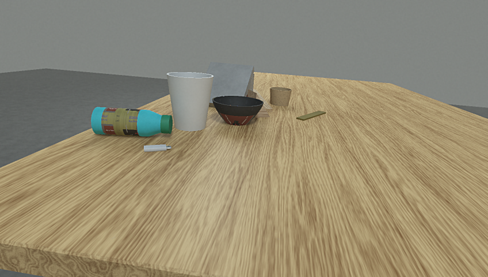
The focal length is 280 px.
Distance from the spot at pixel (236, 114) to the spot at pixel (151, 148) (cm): 18 centimetres
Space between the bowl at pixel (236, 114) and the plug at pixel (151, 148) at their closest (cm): 14 centimetres
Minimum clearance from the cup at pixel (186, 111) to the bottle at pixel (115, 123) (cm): 2 centimetres
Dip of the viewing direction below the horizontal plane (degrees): 19 deg
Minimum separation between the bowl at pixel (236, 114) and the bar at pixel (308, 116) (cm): 10 centimetres
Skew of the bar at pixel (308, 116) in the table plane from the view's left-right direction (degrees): 49 deg
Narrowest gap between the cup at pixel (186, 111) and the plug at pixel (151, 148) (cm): 8 centimetres
